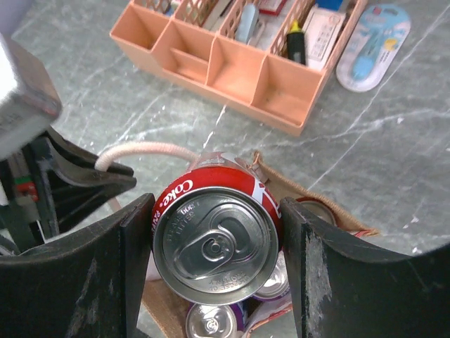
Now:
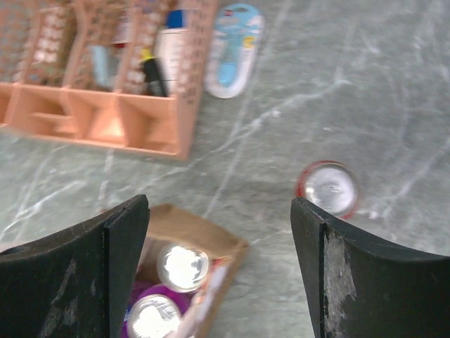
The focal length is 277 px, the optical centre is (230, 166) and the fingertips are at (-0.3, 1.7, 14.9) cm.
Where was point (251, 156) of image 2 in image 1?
[363, 152]
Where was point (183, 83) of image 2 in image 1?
[330, 63]
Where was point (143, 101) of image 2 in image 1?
[288, 67]
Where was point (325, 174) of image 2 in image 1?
out of view
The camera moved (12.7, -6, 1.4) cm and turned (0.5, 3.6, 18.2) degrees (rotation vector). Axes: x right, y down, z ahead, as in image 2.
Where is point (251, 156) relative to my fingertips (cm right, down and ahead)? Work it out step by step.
In image 1: (363, 152)
Lens distortion: small
Without the rotation = (363, 152) rotated by (-0.5, -3.6, -18.2) degrees = (332, 118)
Disparity in x = 332 - 251 = 81 px
Pixels from centre = 332 - 230 = 102 px
Depth = (focal length * move right - pixels from centre * move ahead) / disparity = (277 * 12.7 - 102 * 1.4) / 81 = (3517.9 - 142.8) / 81 = 3375.1 / 81 = 41.7 cm
Right of the camera = (x - centre x) * depth / focal length = (251 - 230) * 41.7 / 277 = 3.2 cm
Down from the camera = (y - centre y) * depth / focal length = (156 - 166) * 41.7 / 277 = -1.5 cm
Offset = (right, down, depth) - fingertips = (3.2, -1.5, 41.7) - (-0.3, 1.7, 14.9) = (3.5, -3.2, 26.8) cm
If I closed now, would that point be between the fingertips? no
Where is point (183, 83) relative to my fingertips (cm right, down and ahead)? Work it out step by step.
In image 1: (330, 63)
Lens distortion: small
Without the rotation = (330, 63) rotated by (-0.5, -3.6, -18.2) degrees = (275, 45)
Disparity in x = 275 - 183 = 92 px
Pixels from centre = 275 - 230 = 45 px
Depth = (focal length * move right - pixels from centre * move ahead) / disparity = (277 * 12.7 - 45 * 1.4) / 92 = (3517.9 - 63) / 92 = 3454.9 / 92 = 37.6 cm
Right of the camera = (x - centre x) * depth / focal length = (183 - 230) * 37.6 / 277 = -6.4 cm
Down from the camera = (y - centre y) * depth / focal length = (83 - 166) * 37.6 / 277 = -11.3 cm
Offset = (right, down, depth) - fingertips = (-6.4, -11.3, 37.6) - (-0.3, 1.7, 14.9) = (-6.1, -13.0, 22.7) cm
If I closed now, would that point be between the fingertips? no
